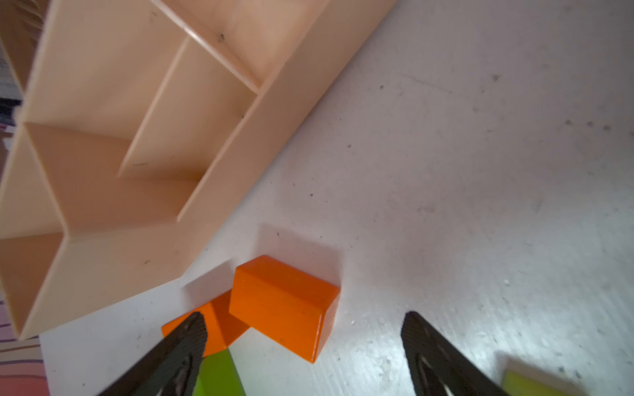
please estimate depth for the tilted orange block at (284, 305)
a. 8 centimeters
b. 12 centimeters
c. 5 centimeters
b
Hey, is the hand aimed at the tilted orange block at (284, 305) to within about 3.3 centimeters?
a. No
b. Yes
b
